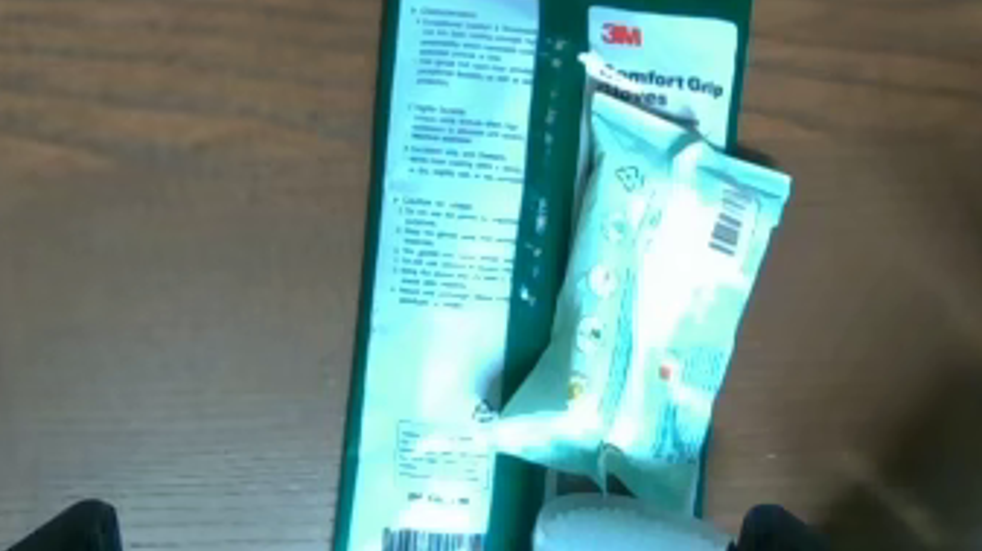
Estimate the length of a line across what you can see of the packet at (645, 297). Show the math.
Physical size ~ 12.5 cm
Opposite edges: (592, 474), (695, 133)
Size in pixels = sqrt((695 - 592)**2 + (474 - 133)**2) = 356 px
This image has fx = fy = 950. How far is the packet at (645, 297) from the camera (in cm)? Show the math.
Depth = focal length * physical size / size in pixels = 950 * 12.5 / 356 = 33.4 cm
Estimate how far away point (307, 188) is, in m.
0.348
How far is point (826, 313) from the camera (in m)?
0.374
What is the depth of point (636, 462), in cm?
33.2
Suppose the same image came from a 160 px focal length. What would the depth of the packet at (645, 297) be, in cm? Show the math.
Depth = focal length * physical size / size in pixels = 160 * 12.5 / 356 = 5.6 cm
